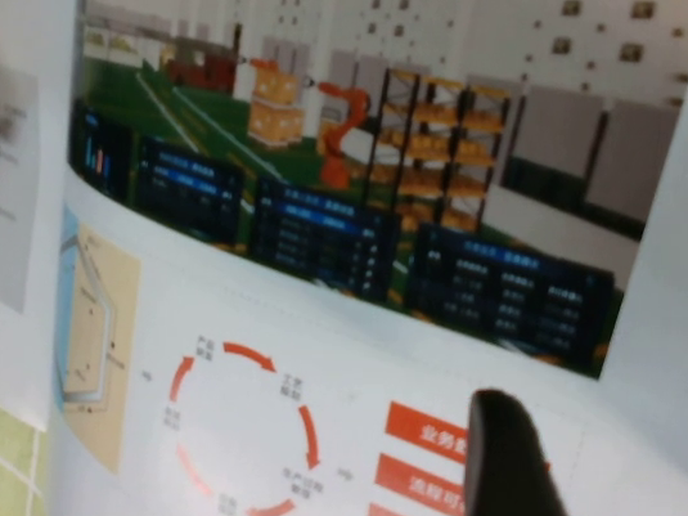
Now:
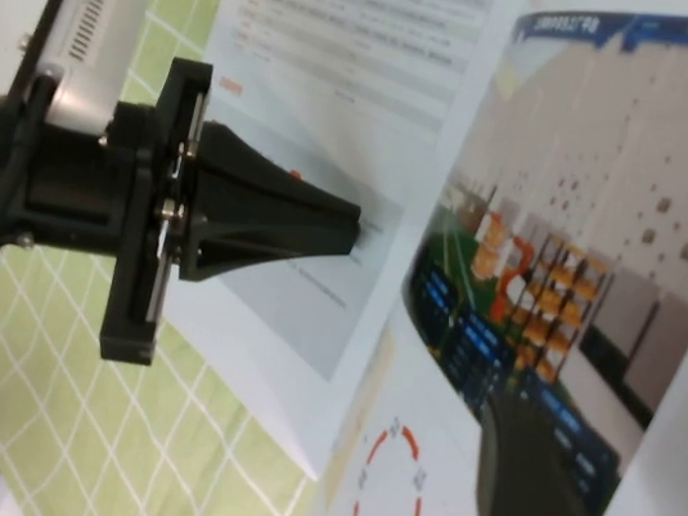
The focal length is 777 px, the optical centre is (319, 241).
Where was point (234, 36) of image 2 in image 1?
out of view
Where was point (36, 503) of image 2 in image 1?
out of view
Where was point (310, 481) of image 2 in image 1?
[42, 433]
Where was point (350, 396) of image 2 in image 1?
[50, 322]
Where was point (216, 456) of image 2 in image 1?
out of view
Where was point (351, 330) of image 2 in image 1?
[29, 244]
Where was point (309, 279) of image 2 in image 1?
out of view
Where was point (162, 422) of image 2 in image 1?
out of view
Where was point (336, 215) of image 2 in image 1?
out of view
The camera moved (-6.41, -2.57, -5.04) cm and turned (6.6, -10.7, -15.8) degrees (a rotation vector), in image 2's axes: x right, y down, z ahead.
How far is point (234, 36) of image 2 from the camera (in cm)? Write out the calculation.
Same point in image 1: out of view, so can't triangulate
Depth ≈ 43.6 cm
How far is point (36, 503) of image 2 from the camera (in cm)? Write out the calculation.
Same point in image 1: out of view, so can't triangulate
Depth ≈ 55.0 cm
